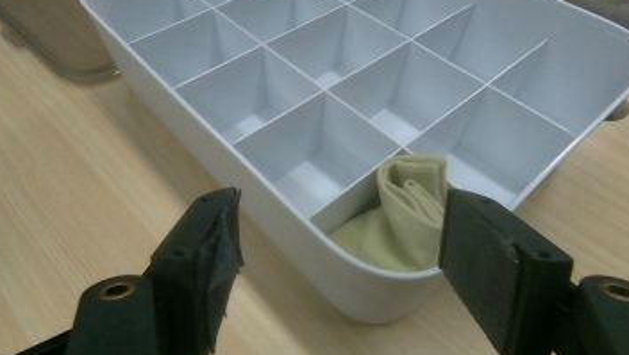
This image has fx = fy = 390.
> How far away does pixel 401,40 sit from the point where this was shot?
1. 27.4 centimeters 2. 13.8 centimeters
1
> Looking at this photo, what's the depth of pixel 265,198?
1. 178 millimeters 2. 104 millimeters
1
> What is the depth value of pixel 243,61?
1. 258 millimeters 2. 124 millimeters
1
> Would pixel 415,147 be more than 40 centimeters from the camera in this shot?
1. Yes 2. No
2
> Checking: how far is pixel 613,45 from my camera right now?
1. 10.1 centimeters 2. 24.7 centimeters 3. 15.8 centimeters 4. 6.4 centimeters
2
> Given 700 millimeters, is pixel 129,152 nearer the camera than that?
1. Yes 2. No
1
